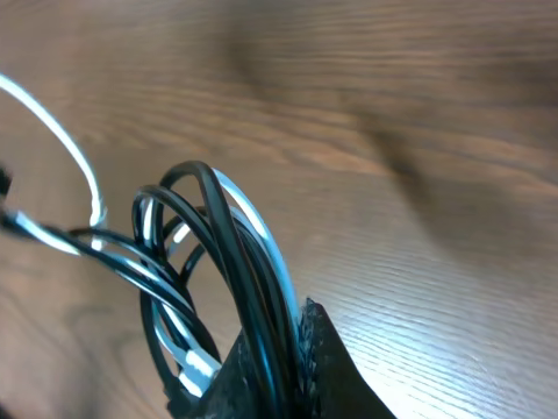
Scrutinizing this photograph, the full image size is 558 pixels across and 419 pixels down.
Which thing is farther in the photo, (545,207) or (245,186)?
(245,186)

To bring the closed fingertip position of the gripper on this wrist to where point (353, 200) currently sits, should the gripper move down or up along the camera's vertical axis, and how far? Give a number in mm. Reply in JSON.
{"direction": "up", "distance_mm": 41}

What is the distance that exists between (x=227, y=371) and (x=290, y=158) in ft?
0.83

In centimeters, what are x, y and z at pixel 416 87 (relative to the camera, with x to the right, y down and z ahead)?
(9.5, -8.4, 25.9)

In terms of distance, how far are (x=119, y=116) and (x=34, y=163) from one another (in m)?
0.19

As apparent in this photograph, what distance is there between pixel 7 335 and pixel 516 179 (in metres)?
0.64

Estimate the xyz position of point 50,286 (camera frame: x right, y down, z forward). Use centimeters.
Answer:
(-29.4, 9.9, 48.2)

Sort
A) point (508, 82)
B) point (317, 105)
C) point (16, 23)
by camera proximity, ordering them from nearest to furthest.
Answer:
1. point (508, 82)
2. point (317, 105)
3. point (16, 23)

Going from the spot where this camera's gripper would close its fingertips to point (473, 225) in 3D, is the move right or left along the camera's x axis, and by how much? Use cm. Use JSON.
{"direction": "right", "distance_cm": 12.1}

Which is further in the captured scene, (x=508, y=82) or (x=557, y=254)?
(x=508, y=82)

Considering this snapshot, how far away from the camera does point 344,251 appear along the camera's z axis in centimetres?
27.6

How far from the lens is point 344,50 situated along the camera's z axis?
29.1 cm

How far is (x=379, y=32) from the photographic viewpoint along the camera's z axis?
278 millimetres

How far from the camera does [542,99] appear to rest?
0.22 meters

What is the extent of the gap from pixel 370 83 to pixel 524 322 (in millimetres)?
185

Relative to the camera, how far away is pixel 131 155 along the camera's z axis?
418 millimetres

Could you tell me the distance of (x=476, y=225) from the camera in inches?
9.15

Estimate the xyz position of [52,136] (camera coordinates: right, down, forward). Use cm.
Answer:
(-30.9, -9.9, 51.2)

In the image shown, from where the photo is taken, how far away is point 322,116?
0.970 feet

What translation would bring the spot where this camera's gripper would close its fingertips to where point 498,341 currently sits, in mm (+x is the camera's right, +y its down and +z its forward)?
(129, 43, 126)

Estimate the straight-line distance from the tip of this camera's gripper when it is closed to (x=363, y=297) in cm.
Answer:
18.3

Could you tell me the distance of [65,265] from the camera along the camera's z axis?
1.532 feet

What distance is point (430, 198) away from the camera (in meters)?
0.25

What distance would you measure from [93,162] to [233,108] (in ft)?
0.71

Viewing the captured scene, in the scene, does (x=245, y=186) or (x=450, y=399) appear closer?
(x=450, y=399)

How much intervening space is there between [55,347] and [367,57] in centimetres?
48.3

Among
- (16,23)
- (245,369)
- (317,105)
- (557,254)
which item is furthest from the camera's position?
(16,23)
